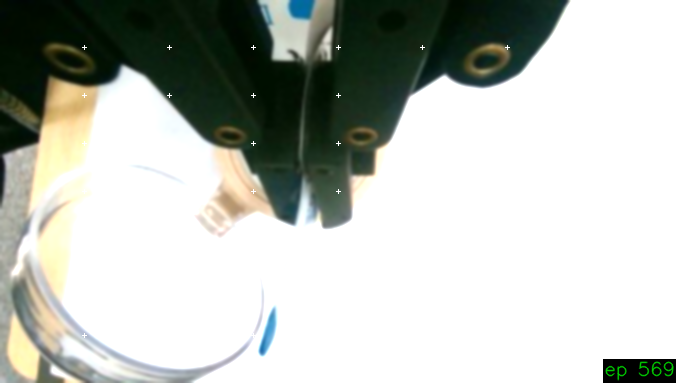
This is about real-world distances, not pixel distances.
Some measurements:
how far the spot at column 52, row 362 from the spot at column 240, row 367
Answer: Roughly 0.227 m in a straight line.
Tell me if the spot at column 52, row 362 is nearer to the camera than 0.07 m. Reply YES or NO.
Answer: NO.
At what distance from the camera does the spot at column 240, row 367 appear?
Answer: I'd say 0.307 m.
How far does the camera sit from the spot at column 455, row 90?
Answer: Close to 0.260 m.
